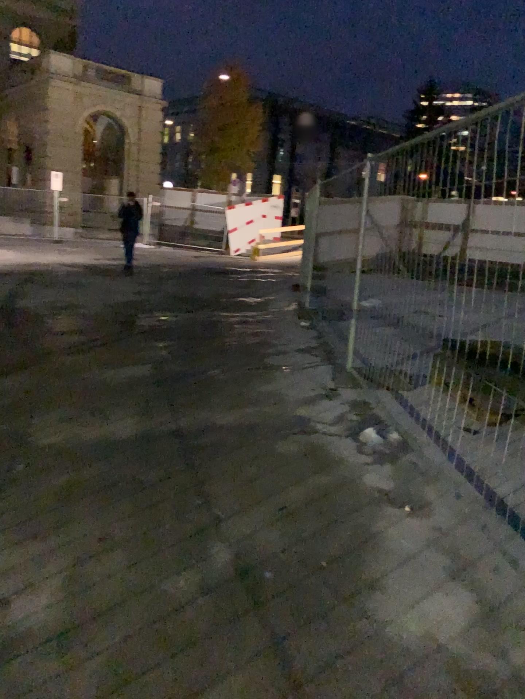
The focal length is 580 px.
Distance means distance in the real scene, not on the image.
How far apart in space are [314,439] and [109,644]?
2.10 meters

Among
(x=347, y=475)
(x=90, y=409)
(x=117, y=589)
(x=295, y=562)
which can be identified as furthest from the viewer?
(x=90, y=409)

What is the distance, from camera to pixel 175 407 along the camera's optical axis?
431 cm

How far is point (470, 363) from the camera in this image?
8.88 feet

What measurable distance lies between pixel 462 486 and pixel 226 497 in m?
1.25

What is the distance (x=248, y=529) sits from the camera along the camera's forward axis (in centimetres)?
266

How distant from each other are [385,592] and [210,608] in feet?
2.26

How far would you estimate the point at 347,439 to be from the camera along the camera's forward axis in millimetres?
3809

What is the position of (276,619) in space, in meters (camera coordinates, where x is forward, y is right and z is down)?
(2.08, 0.05, 1.00)

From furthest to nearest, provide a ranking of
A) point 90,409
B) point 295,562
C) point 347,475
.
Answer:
point 90,409
point 347,475
point 295,562

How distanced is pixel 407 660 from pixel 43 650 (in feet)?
3.89

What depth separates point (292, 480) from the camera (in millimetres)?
3176

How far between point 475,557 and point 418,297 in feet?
4.90

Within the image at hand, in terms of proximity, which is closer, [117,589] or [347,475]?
[117,589]

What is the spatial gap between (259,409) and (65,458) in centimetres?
152

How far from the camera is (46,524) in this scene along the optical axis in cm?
260

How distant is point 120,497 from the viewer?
2893 millimetres

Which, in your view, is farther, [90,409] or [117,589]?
[90,409]

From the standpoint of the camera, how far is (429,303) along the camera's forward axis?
324cm

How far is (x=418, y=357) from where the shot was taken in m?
3.42

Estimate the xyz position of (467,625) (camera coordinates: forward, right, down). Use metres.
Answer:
(2.11, 0.75, 1.03)

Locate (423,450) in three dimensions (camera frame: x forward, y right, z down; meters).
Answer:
(3.63, 1.01, 0.68)
